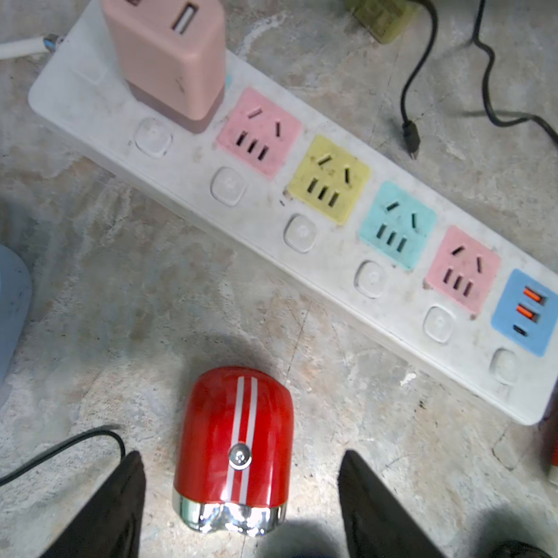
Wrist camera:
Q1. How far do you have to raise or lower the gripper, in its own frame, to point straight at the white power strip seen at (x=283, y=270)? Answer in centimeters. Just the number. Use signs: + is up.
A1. 2.3

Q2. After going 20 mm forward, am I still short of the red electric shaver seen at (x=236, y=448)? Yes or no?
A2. Yes.

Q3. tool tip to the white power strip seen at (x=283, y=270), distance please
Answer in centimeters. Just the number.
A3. 8.6

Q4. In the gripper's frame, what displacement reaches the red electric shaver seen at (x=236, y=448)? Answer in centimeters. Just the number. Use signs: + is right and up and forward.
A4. (-0.2, -4.0, 3.4)

